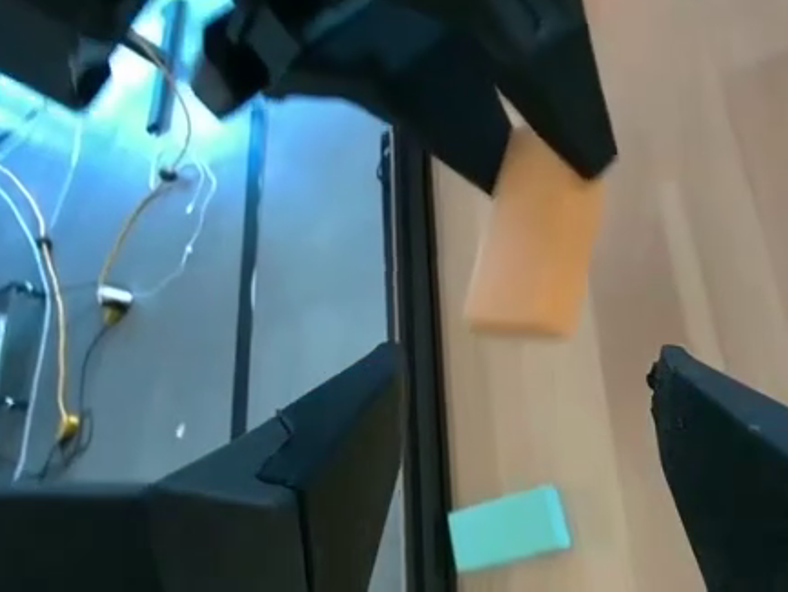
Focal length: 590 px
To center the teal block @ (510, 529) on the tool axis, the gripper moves 0.3 inches right and 6.7 inches down.
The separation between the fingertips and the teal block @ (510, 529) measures 8.7 inches.
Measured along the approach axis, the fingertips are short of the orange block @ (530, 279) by 1.7 inches.
